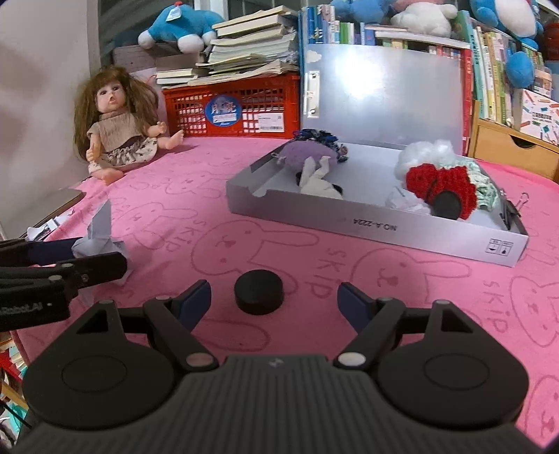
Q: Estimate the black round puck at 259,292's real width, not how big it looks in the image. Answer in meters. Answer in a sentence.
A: To grasp the black round puck at 259,292, the gripper must open about 0.033 m.
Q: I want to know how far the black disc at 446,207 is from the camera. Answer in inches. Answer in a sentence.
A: The distance from the camera to the black disc at 446,207 is 8.9 in.
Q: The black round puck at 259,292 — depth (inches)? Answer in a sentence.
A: The black round puck at 259,292 lies at roughly 6.5 in from the camera.
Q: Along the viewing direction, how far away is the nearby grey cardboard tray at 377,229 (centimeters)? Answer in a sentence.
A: From the viewpoint of this photo, the nearby grey cardboard tray at 377,229 is 21.0 cm away.
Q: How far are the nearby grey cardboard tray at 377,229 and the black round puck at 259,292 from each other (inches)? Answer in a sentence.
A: In the real scene, the nearby grey cardboard tray at 377,229 and the black round puck at 259,292 are separated by 4.5 in, point to point.
